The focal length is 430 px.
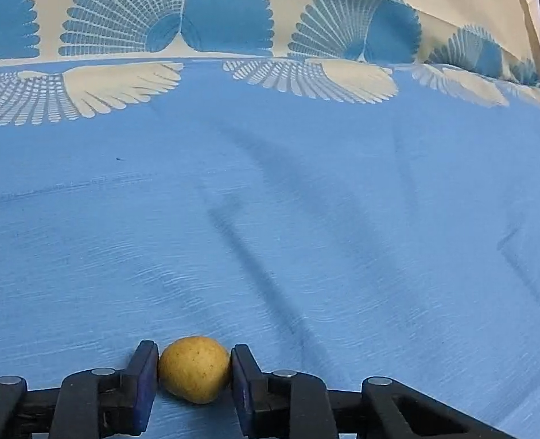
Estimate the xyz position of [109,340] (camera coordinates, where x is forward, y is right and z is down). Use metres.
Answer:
(0.155, -0.062, 0.047)

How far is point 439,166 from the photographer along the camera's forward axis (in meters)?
0.352

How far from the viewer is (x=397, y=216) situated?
0.890 ft

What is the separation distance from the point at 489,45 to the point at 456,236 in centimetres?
71.4

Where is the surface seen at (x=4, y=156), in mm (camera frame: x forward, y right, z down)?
(255, -181, -48)

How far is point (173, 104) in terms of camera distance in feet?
1.181

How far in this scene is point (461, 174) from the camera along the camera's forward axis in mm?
352

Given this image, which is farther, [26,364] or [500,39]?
[500,39]

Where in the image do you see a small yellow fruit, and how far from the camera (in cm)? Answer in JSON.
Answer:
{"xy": [195, 368], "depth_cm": 12.6}

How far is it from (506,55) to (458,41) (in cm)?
21.1

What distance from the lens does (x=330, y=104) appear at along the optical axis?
42.4 centimetres

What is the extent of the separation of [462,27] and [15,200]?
0.800 metres

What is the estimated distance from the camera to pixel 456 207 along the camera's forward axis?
0.299m

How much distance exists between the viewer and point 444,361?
176 millimetres

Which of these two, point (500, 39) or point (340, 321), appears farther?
point (500, 39)

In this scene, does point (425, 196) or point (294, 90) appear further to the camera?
point (294, 90)

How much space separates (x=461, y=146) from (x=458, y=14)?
452 millimetres

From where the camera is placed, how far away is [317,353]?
0.169 metres
